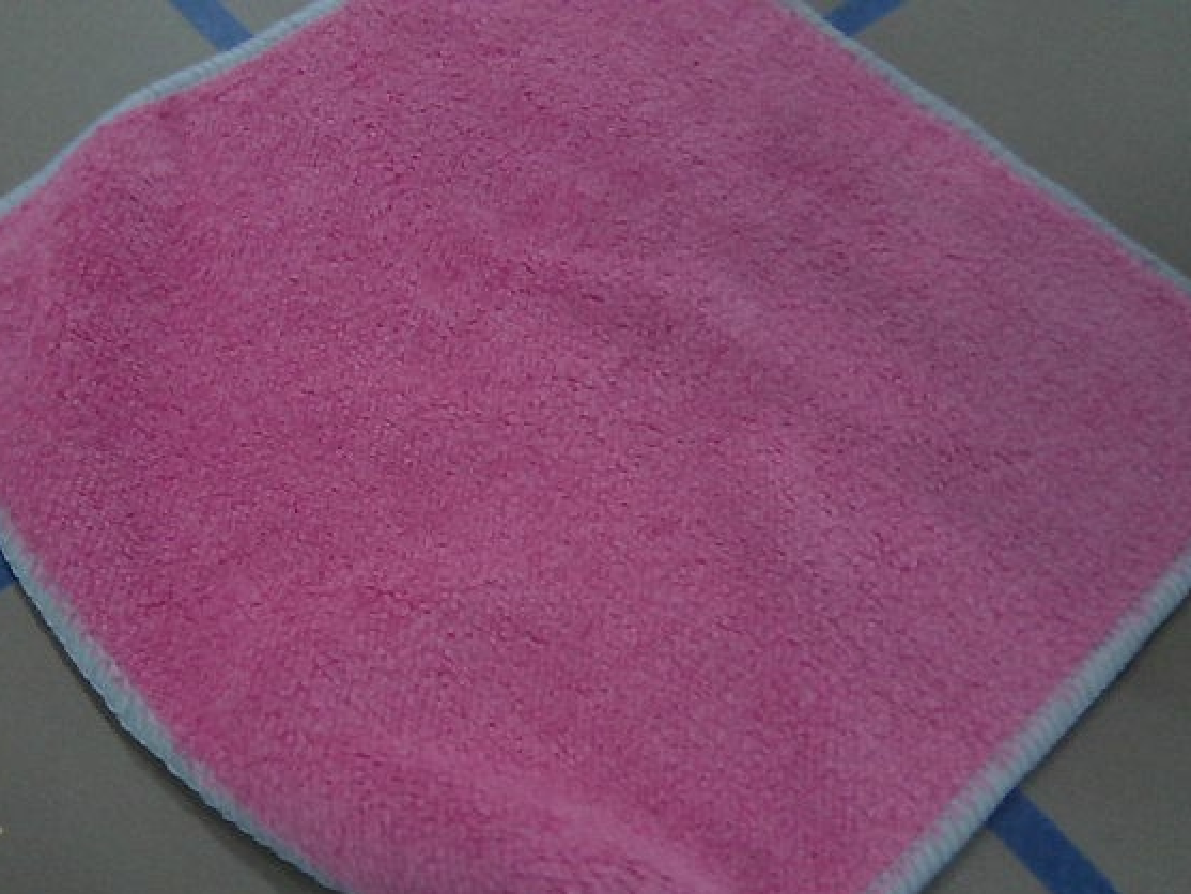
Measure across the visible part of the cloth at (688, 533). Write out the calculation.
Real size ~ 25.2 cm
Opposite edges: (173, 77), (996, 806)
Size in the image = sqrt((996 - 173)**2 + (806 - 77)**2) = 1099 px
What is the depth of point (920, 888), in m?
0.17
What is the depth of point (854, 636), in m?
0.19
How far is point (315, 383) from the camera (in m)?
0.21
